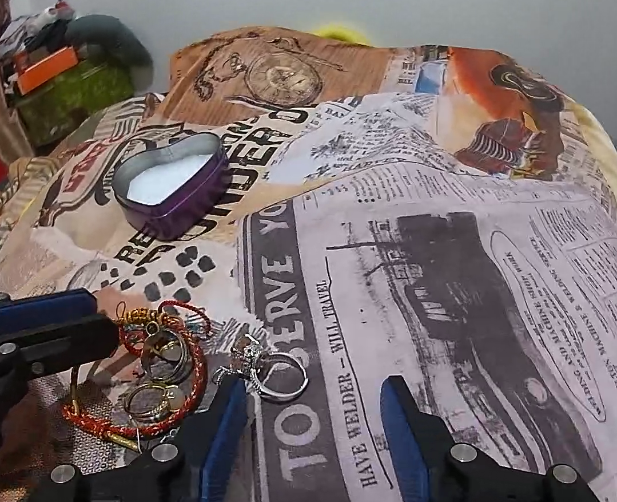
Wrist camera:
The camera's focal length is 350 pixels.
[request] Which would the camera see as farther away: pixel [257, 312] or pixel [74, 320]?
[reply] pixel [257, 312]
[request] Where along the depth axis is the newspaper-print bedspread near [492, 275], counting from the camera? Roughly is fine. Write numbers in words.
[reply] eighteen centimetres
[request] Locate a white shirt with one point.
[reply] not in the image
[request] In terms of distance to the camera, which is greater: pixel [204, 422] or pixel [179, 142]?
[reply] pixel [179, 142]
